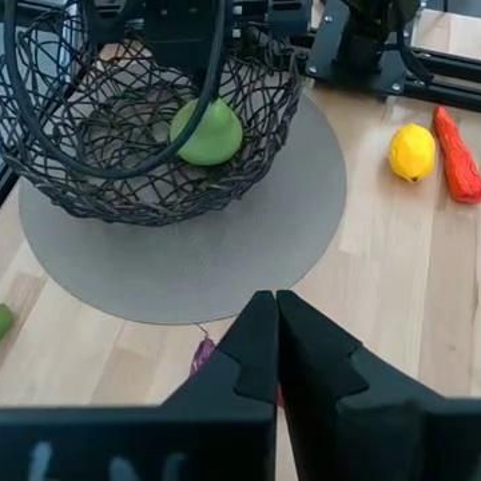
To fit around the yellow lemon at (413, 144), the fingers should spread 4.7 centimeters.
